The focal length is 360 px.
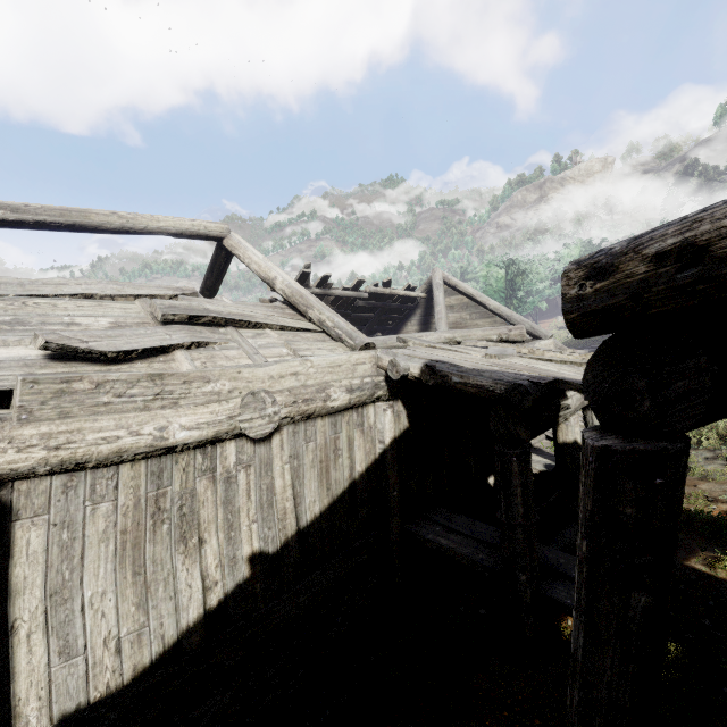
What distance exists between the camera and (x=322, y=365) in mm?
5215

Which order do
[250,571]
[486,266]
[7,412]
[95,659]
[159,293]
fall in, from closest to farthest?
[7,412], [95,659], [250,571], [159,293], [486,266]

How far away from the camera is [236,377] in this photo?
430 centimetres

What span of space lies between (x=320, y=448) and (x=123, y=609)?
2.64m

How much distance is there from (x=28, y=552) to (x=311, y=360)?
3.33m

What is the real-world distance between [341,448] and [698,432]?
33.7 feet

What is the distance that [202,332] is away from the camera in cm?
482

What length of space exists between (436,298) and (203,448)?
441 inches

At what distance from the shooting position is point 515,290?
111 feet

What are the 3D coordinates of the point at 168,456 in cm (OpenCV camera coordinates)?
(-200, 95, 373)

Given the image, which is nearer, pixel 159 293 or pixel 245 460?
pixel 245 460

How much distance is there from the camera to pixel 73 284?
472cm

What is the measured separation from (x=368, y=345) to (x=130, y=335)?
330 cm

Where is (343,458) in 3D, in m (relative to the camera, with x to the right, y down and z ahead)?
(-0.30, 1.41, 5.42)

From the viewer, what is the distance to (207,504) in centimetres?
398

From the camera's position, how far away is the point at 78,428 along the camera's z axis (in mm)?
3176

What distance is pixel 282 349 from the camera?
5.29m

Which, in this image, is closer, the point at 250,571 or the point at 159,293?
the point at 250,571

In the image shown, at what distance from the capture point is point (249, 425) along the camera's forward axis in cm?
425

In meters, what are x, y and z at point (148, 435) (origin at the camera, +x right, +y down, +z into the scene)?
(-2.07, 0.69, 3.50)

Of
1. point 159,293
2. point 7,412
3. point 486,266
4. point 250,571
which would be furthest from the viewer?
point 486,266

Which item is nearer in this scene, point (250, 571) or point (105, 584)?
point (105, 584)

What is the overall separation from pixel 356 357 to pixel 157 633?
395 centimetres
